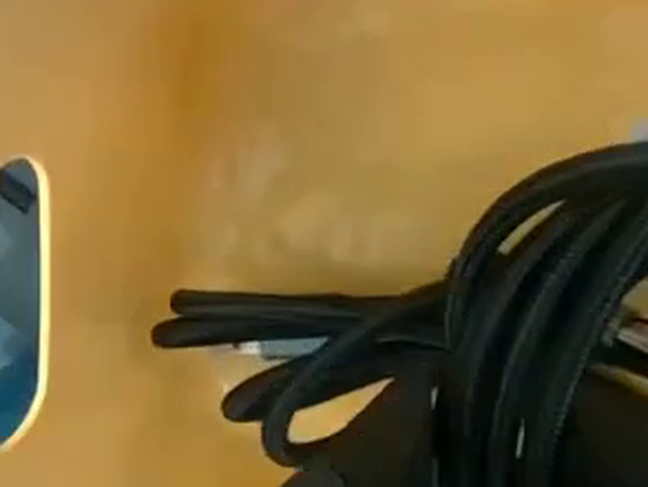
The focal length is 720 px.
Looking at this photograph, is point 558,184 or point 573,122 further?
point 573,122

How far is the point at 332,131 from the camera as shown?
0.15m

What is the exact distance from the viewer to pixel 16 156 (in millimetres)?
103

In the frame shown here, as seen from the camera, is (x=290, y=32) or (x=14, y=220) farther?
(x=14, y=220)

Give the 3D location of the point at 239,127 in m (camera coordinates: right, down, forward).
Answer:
(-0.017, -0.024, 0.154)

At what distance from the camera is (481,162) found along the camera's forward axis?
14.9 cm

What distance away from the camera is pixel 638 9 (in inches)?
5.17

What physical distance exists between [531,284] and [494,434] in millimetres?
19

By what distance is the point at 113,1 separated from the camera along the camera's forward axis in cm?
10.9

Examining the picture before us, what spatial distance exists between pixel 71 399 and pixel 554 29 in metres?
0.11

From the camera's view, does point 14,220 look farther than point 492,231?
Yes

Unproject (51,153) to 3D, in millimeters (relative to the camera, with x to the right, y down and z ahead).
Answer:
(-39, -13, 109)

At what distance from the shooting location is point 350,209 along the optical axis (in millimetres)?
158

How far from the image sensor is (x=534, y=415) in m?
0.09

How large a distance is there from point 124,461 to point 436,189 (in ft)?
0.28

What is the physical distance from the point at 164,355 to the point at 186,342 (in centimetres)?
1.1

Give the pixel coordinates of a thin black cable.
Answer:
(224, 330)

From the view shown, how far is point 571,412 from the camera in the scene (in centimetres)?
8.4
